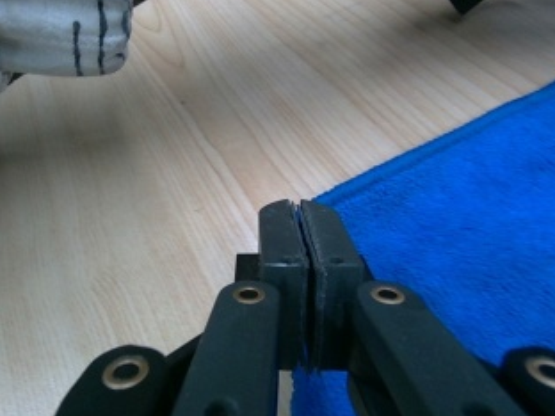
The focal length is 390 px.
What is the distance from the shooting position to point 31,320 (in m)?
0.134

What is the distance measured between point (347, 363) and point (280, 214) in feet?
0.129

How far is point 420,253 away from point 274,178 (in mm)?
63

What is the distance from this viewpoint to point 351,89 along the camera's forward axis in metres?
0.188

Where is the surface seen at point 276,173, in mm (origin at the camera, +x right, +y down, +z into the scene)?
(0, -15, 163)

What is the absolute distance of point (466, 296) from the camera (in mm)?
130

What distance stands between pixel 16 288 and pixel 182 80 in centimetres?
12.3

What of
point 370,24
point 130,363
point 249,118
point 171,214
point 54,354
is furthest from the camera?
point 370,24

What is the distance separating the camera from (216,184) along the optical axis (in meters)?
0.162

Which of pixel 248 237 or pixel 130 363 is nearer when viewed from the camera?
pixel 130 363

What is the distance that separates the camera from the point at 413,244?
0.141 meters

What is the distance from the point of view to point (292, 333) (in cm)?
8.0

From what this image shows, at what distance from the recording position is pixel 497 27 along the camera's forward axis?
0.675ft

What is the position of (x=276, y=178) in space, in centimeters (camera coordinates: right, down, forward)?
(0.0, -1.2, 16.2)

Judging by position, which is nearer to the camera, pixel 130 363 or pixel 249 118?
pixel 130 363

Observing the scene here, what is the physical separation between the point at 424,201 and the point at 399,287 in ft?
0.282

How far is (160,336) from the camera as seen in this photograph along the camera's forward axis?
0.129 meters

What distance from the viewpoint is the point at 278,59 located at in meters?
0.204

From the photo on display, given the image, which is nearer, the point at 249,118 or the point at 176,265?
the point at 176,265

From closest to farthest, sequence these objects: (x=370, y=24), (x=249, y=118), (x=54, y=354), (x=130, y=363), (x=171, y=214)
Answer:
(x=130, y=363), (x=54, y=354), (x=171, y=214), (x=249, y=118), (x=370, y=24)

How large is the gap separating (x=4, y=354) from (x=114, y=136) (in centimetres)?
10.2

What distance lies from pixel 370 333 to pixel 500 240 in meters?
0.100

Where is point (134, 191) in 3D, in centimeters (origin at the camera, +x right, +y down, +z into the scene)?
(-6.1, -0.7, 16.3)
